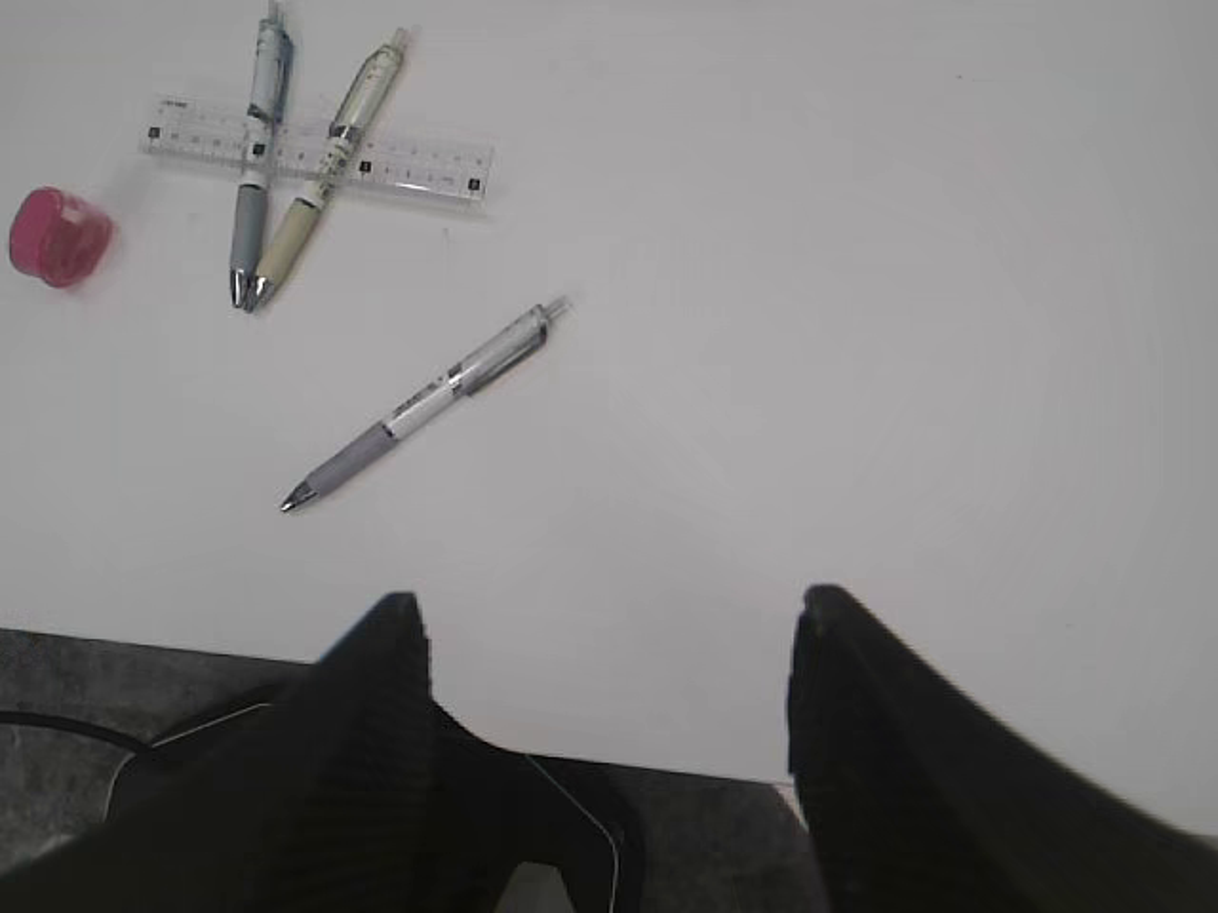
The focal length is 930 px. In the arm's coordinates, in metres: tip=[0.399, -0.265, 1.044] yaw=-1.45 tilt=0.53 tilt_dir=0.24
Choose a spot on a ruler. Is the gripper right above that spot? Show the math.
Ruler: pixel (429, 170)
Going straight down, the gripper lands at: (639, 547)
Offset right in the image ~ -0.090 m
Offset up in the image ~ 0.168 m
Image right, in the arm's axes = (cos(yaw), sin(yaw)) = (cos(-1.45), sin(-1.45)) = (0.121, -0.993)
Image up, in the arm's axes = (-sin(yaw), cos(yaw)) = (0.993, 0.121)
Move = offset right * image right + offset up * image up = -0.090 * (0.121, -0.993) + 0.168 * (0.993, 0.121) = (0.156, 0.110) m
Goal = tip + move = (0.399, -0.265) + (0.156, 0.110) = (0.555, -0.155) m
Distance to move = sqrt(0.156**2 + 0.110**2) = 0.191 m
Lined up (within 0.02 m)? 0.191 >= 0.02, so no
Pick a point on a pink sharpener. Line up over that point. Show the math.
Pink sharpener: pixel (59, 234)
Going straight down, the gripper lands at: (639, 547)
Offset right in the image ~ -0.246 m
Offset up in the image ~ 0.137 m
Image right, in the arm's axes = (cos(yaw), sin(yaw)) = (cos(-1.45), sin(-1.45)) = (0.121, -0.993)
Image up, in the arm's axes = (-sin(yaw), cos(yaw)) = (0.993, 0.121)
Move = offset right * image right + offset up * image up = -0.246 * (0.121, -0.993) + 0.137 * (0.993, 0.121) = (0.106, 0.261) m
Goal = tip + move = (0.399, -0.265) + (0.106, 0.261) = (0.505, -0.004) m
Distance to move = sqrt(0.106**2 + 0.261**2) = 0.282 m
Lined up already (within 0.02 m)? 0.282 >= 0.02, so no
